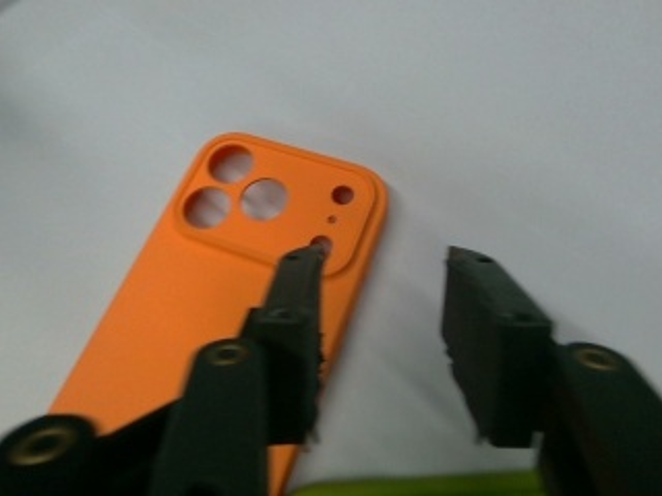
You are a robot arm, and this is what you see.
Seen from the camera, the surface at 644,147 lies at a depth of 0.165 metres.
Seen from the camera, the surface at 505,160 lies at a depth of 0.169 metres.
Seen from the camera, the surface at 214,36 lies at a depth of 0.214 metres.
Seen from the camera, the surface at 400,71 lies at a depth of 0.193 metres.
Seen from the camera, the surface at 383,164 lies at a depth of 0.175 metres.
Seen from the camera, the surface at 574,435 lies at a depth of 0.059 metres.
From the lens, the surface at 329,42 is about 0.204 metres away.
